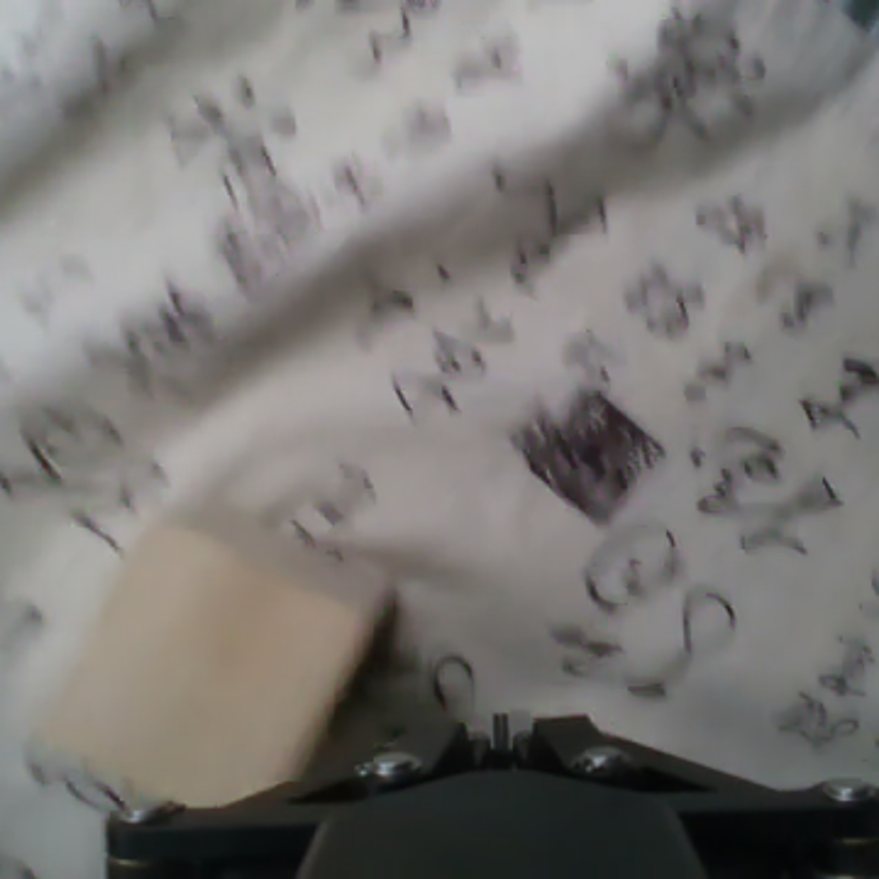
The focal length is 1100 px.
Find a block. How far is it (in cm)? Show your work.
Location: (206, 672)
Endpoints: (103, 606), (326, 727)
Size in pixels = sqrt((326 - 103)^2 + (727 - 606)^2) = 254 px
True size ≈ 5.9 cm
Distance = focal length * true size / size in pixels = 1100 * 5.9 / 254 = 25.6 cm
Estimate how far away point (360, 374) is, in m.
0.314
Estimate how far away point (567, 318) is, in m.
0.317
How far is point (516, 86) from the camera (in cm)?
31.1
